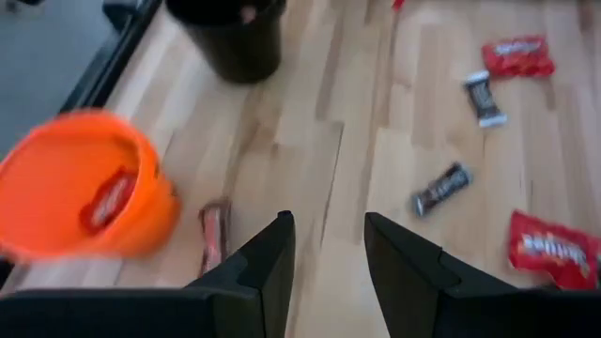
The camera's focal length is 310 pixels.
fingertips to the orange bucket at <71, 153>: 13.6 inches
fingertips to the black cup along approach axis: 11.7 inches
shift to point the gripper at the red packet at <554, 249>: Right: 9.7 inches, down: 4.9 inches
the red packet at <554, 249> depth along approach from the jaw tips: 6.6 inches
claw alignment to the black cup: Left: 3.5 inches, up: 2.9 inches
